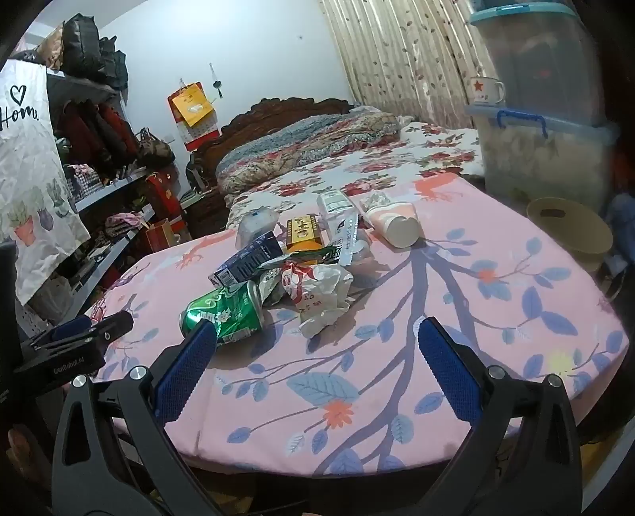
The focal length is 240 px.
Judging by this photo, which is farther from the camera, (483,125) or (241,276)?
(483,125)

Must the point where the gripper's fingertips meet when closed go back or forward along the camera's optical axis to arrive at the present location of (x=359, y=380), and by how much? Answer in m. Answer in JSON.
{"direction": "forward", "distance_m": 0.072}

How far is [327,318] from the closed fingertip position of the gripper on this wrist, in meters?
0.123

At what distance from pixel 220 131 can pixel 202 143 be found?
0.697 ft

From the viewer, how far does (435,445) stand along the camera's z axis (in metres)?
0.128

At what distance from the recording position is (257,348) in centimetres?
26.6

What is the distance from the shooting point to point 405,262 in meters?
0.323

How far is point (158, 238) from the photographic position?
152.5cm

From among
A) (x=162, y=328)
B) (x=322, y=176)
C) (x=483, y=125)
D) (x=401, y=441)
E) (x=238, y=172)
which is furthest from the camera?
(x=238, y=172)

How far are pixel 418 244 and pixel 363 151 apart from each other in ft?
4.132

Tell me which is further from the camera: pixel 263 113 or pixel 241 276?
pixel 263 113

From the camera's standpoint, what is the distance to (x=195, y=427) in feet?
0.609

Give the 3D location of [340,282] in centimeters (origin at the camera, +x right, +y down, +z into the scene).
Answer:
(2.5, 2.8, 25.7)

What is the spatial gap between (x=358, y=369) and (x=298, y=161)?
1.500 meters

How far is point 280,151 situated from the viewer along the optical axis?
5.588ft

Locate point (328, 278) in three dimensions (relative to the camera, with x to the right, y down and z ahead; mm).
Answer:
(12, 24, 250)

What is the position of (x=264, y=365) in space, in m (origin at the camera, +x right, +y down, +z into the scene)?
(-0.057, 0.120, 0.243)

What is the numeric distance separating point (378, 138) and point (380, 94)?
2.453 ft

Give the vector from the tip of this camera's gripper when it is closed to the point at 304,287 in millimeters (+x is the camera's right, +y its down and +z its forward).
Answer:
(-13, -5, 110)

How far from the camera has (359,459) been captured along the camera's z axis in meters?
0.138

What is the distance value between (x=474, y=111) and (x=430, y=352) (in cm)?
72.3

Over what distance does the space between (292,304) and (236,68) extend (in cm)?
256.8

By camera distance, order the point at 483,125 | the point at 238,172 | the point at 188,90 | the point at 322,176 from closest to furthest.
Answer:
the point at 483,125 → the point at 322,176 → the point at 238,172 → the point at 188,90

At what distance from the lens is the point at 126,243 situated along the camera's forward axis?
1.250 meters

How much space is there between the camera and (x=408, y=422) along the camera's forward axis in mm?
153

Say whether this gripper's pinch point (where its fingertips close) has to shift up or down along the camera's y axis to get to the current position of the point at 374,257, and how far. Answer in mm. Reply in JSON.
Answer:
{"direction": "up", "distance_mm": 33}

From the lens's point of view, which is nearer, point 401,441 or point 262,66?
point 401,441
